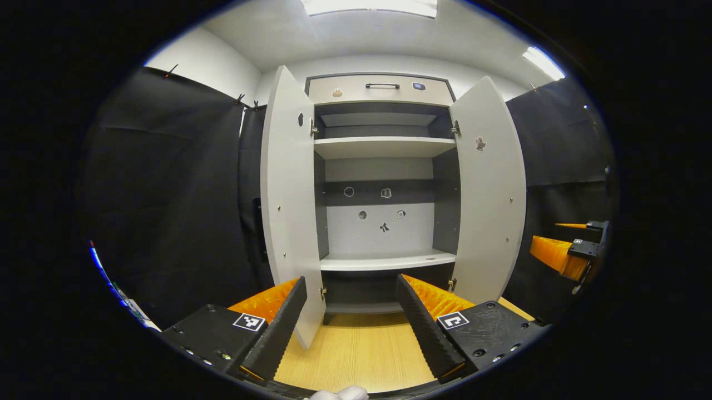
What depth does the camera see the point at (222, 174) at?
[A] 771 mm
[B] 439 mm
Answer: [A] 771 mm
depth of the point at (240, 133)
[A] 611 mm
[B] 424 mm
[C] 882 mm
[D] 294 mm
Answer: [C] 882 mm
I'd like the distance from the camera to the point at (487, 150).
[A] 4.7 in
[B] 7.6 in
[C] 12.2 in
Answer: [C] 12.2 in
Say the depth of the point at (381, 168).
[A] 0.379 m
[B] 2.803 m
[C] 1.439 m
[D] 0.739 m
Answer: [D] 0.739 m
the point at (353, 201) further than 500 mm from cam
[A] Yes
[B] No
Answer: [A] Yes
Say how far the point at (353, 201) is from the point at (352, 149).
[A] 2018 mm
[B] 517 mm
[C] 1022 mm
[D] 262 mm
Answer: [D] 262 mm
